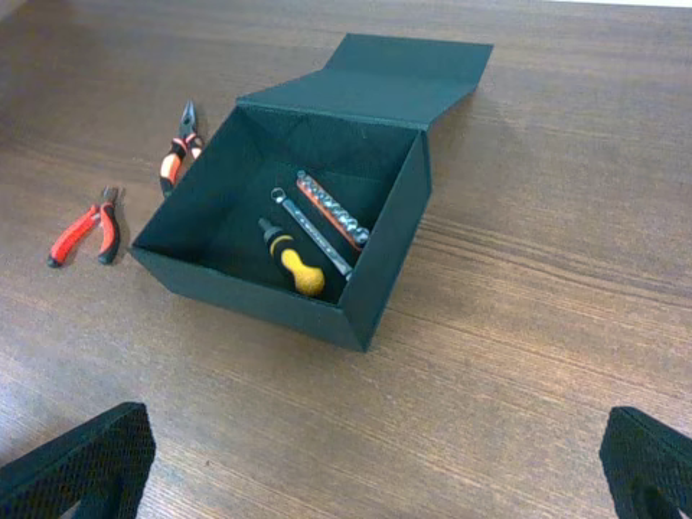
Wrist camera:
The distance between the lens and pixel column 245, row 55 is 26.2 inches.
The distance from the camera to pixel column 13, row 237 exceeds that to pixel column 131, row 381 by 5.4 inches.
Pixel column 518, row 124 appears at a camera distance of 19.2 inches.
